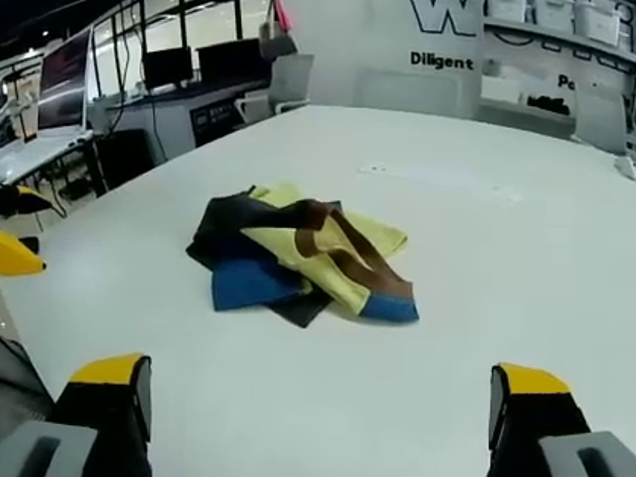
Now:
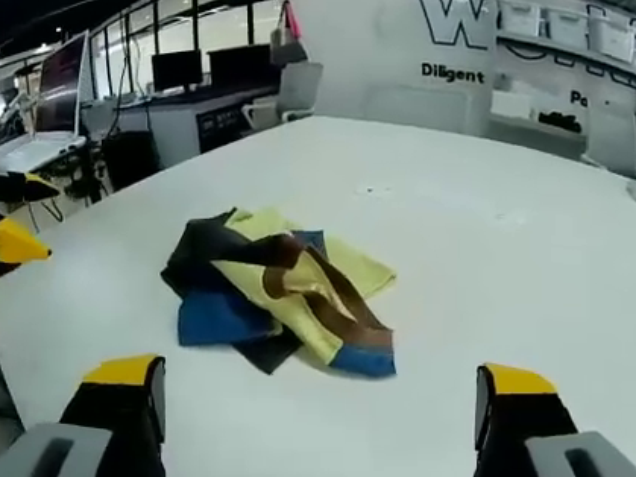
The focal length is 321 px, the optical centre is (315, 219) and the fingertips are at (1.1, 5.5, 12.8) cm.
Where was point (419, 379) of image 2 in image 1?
[439, 327]
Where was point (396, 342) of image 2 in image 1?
[416, 293]
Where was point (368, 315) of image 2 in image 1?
[388, 270]
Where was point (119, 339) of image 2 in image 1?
[150, 313]
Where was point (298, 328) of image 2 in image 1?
[327, 284]
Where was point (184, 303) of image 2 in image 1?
[215, 272]
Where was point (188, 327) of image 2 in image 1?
[222, 293]
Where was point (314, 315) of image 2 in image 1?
[342, 271]
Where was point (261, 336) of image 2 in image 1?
[293, 294]
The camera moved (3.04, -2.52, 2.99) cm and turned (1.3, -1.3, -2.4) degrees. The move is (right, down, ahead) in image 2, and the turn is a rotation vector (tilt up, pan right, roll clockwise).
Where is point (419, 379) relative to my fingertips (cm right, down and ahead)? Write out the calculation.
Match in image 1: (439, 327)
Lens distortion: too large to triangulate
Estimated depth ≈ 22.8 cm
Right of the camera ≈ 8.5 cm
Down from the camera ≈ 12.9 cm
From the fingertips = (right, down, depth) - fingertips = (8.5, 12.9, 22.8) - (1.1, 5.5, 12.8) = (7.4, 7.4, 10.0) cm
Between the fingers? no
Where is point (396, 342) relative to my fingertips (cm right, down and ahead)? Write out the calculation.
Match in image 1: (416, 293)
Lens distortion: too large to triangulate
Estimated depth ≈ 26.6 cm
Right of the camera ≈ 7.3 cm
Down from the camera ≈ 11.0 cm
From the fingertips = (right, down, depth) - fingertips = (7.3, 11.0, 26.6) - (1.1, 5.5, 12.8) = (6.2, 5.5, 13.8) cm
Between the fingers? no
